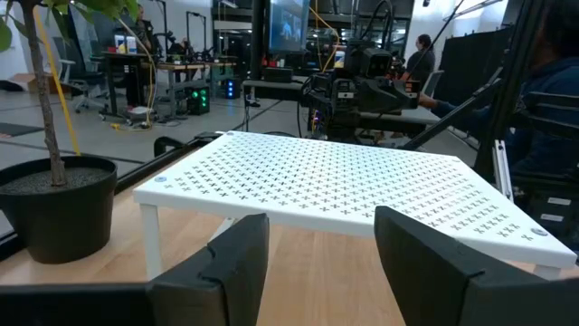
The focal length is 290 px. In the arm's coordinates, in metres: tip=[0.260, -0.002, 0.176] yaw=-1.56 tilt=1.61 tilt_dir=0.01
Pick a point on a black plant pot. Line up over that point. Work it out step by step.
Black plant pot: pixel (59, 220)
Going straight down, the gripper lands: below the image
Offset right in the image ≈ -0.253 m
Offset up in the image ≈ 0.184 m
Image right, in the arm's axes = (cos(yaw), sin(yaw)) = (cos(-1.56), sin(-1.56)) = (0.011, -1.000)
Image up, in the arm's axes = (-sin(yaw), cos(yaw)) = (1.000, 0.011)
Move = offset right · image right + offset up · image up = -0.253 · (0.011, -1.000) + 0.184 · (1.000, 0.011) = (0.181, 0.255) m
Goal = tip + move = (0.260, -0.002) + (0.181, 0.255) = (0.441, 0.253) m
Length of the move = √(0.181² + 0.255²) = 0.313 m
Lined up already (within 0.02 m)? 0.313 ≥ 0.02, so no
